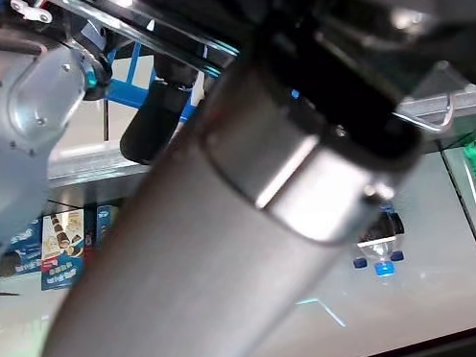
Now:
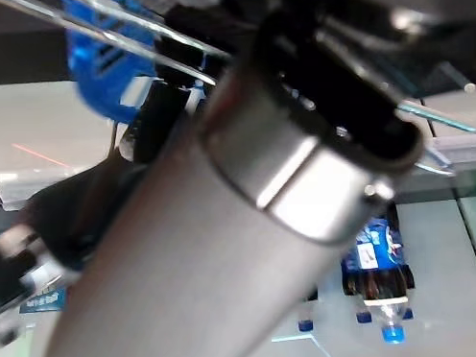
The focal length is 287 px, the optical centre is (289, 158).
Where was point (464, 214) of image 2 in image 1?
[447, 164]
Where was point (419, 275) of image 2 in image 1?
[409, 223]
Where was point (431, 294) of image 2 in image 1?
[420, 239]
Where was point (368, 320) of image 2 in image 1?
[364, 264]
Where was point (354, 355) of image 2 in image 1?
[354, 297]
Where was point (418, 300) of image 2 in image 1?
[408, 246]
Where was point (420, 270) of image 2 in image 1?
[409, 218]
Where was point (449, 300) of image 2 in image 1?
[437, 242]
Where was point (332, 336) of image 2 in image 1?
[332, 282]
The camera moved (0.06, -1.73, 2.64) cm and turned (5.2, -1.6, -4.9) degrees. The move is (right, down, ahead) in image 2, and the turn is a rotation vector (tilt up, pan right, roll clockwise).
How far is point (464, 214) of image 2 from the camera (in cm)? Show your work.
In image 1: (447, 164)
Lens distortion: small
With the camera's turn undone = (447, 164) rotated by (-5.2, 1.6, 4.9) degrees = (457, 205)
Shift in y = 205 - 214 = -9 px, too small to triangulate
Estimated depth ≈ 67.4 cm
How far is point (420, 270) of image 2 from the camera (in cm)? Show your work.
In image 1: (409, 218)
Lens distortion: small
With the camera's turn undone = (409, 218) rotated by (-5.2, 1.6, 4.9) degrees = (415, 258)
Shift in y = 258 - 270 = -12 px
Pixels from centre = 258 - 158 = 100 px
Depth = (focal length · move down - pixels from centre · move ahead) / shift = (287 · (-1.73) - 100 · 2.64) / (-12) = (-496.51 - 264) / (-12) = -760.51 / (-12) = 63.4 cm
